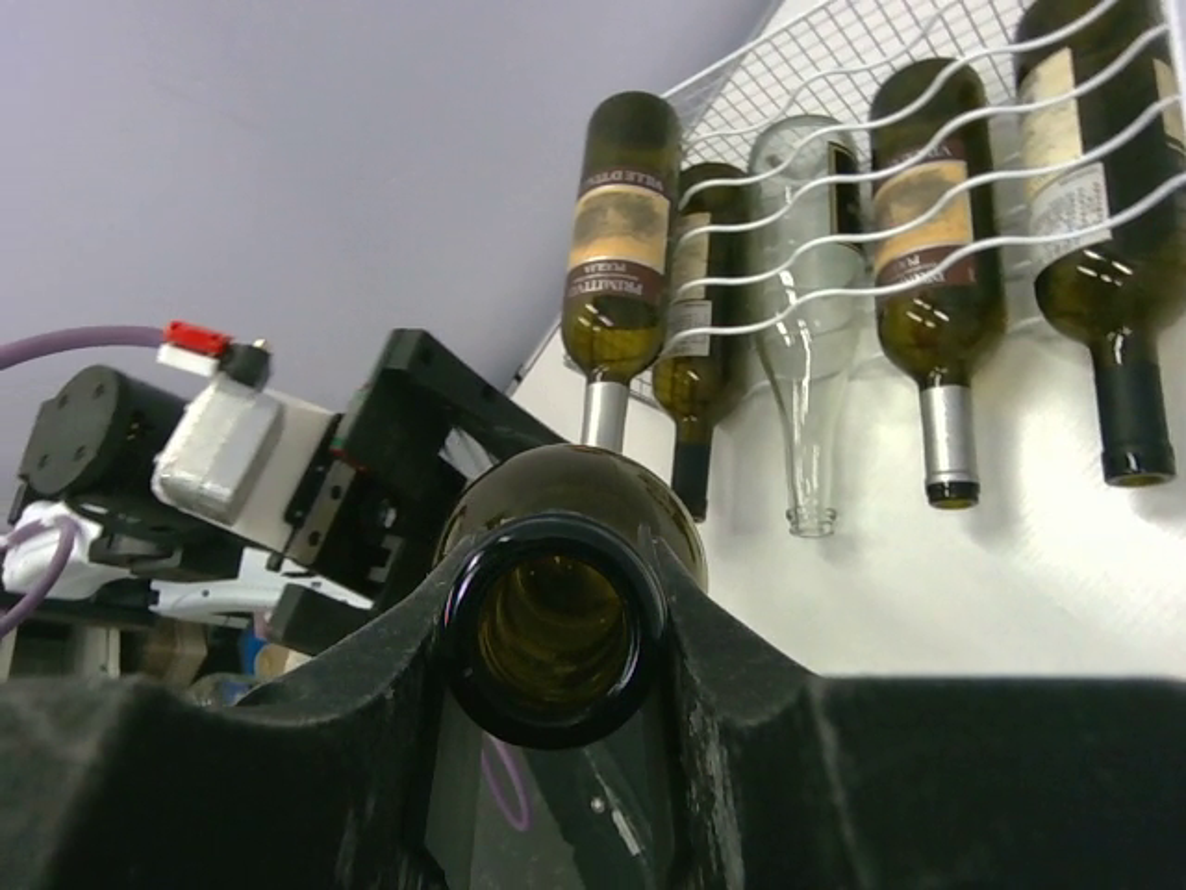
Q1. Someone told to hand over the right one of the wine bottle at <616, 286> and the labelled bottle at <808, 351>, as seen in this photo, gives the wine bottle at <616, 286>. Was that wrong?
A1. Yes

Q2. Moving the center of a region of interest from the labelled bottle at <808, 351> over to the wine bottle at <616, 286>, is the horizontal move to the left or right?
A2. Left

